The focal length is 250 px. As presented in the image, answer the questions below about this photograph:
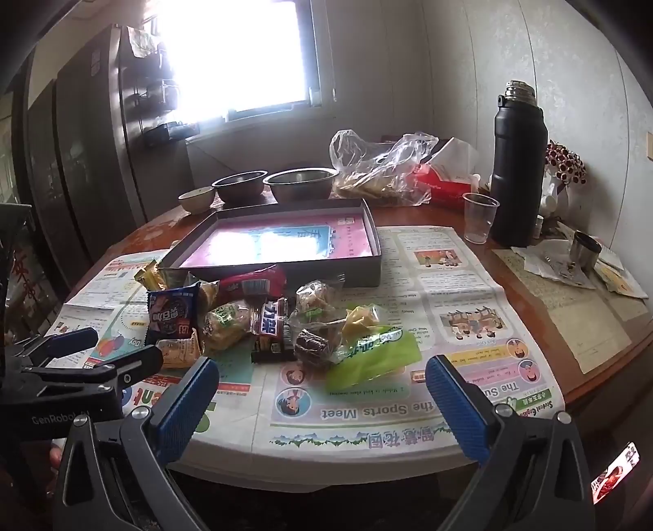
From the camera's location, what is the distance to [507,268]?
11.76 inches

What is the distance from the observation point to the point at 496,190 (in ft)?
1.083

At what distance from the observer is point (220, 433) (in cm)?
15.4

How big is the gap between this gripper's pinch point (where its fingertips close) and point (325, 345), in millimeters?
62

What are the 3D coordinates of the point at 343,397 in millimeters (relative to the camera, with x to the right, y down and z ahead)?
(15, 85, 178)

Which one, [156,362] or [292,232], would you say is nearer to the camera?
[156,362]

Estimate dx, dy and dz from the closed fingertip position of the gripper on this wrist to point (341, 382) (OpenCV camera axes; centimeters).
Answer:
(1.3, 3.7, 5.1)

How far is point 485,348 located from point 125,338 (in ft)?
1.321

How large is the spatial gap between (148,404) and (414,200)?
0.565 m

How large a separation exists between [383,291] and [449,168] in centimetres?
39.6

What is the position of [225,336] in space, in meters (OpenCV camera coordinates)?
(-0.088, 0.046, 0.211)

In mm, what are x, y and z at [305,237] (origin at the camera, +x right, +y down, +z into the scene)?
(-29, -76, 389)

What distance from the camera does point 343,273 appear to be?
0.909ft

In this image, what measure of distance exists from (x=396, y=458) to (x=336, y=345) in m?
0.101

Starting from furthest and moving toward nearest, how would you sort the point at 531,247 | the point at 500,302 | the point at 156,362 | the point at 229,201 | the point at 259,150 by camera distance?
the point at 259,150 > the point at 229,201 > the point at 531,247 > the point at 500,302 > the point at 156,362

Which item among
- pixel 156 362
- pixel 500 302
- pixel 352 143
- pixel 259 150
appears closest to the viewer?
pixel 156 362

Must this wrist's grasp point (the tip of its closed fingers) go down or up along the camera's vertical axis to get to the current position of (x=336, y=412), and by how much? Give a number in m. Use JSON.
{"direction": "down", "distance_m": 0.057}

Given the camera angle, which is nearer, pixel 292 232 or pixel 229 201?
pixel 292 232

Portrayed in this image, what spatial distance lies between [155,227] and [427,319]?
71.9cm

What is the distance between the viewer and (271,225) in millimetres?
444

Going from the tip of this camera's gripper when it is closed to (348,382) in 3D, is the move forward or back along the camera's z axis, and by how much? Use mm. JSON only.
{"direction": "forward", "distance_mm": 47}

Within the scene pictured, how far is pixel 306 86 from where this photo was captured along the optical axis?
44.70 inches

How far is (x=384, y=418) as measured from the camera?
0.160 m

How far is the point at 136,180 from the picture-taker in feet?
2.617

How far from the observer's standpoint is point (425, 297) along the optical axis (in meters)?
0.259

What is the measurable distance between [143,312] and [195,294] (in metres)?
0.124

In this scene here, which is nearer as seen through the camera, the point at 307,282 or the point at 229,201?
the point at 307,282
